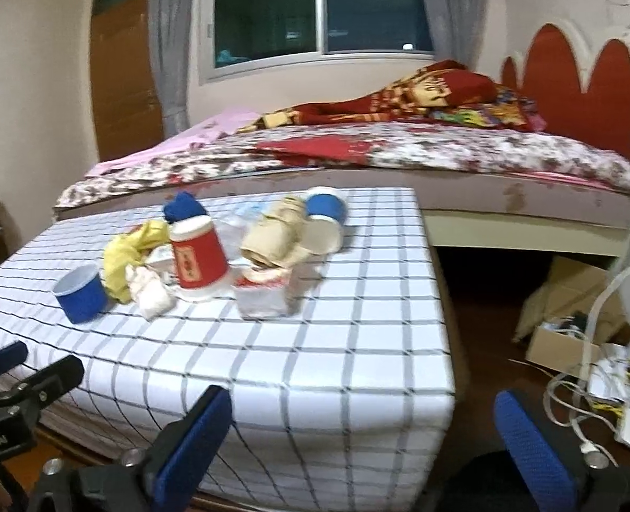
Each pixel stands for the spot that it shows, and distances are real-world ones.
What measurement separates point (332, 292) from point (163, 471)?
0.279 m

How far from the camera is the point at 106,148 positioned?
2.314m

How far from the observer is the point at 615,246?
0.661 meters

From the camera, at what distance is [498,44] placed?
156.6cm

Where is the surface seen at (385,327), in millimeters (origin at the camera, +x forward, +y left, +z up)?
(272, -60, -61)

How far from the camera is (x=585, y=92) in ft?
2.528

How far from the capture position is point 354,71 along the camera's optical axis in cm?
189.9

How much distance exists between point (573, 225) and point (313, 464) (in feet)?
2.798

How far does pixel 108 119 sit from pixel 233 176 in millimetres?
2332

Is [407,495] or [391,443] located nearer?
[391,443]

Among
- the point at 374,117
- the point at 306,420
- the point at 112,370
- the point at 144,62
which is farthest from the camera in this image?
the point at 144,62

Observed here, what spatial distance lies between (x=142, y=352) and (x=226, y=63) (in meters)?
2.366

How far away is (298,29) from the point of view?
1.871 metres

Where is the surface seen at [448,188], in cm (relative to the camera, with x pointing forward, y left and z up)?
(70.2, -30.3, 16.3)

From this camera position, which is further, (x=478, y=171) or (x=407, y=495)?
(x=478, y=171)

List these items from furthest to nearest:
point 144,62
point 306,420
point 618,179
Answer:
1. point 144,62
2. point 618,179
3. point 306,420

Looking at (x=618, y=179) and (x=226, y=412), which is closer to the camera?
(x=226, y=412)

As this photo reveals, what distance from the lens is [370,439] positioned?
0.740 feet

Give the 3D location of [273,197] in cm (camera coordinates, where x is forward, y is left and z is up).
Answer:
(68.5, 8.9, 12.5)

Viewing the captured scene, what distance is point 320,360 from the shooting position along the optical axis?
9.77 inches

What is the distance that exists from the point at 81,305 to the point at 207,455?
0.365 metres

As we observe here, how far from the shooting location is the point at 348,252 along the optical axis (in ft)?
1.356

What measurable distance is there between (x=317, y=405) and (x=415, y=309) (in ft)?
0.427
